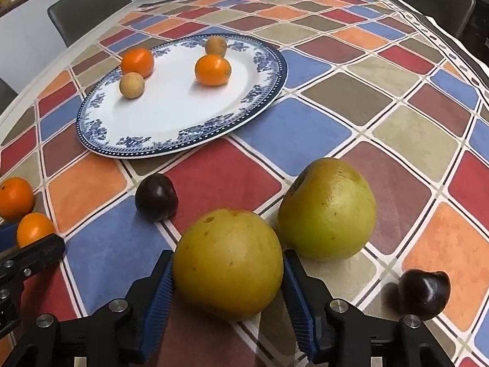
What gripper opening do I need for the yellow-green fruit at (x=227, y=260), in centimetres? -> approximately 4.5cm
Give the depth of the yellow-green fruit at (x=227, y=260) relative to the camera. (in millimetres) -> approximately 93mm
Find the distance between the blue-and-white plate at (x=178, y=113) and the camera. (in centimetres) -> approximately 21.5cm
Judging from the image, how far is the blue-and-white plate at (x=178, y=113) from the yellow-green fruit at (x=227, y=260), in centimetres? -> approximately 15.7cm
